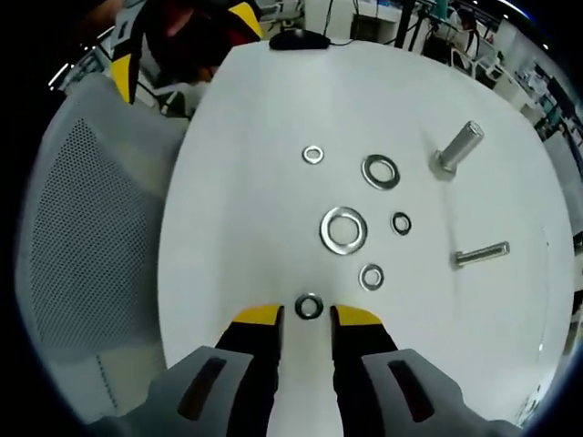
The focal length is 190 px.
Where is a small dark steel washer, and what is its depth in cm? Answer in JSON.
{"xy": [309, 307], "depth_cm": 12.0}
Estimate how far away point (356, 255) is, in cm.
13.0
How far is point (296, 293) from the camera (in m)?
0.124
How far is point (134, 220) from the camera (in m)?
0.128
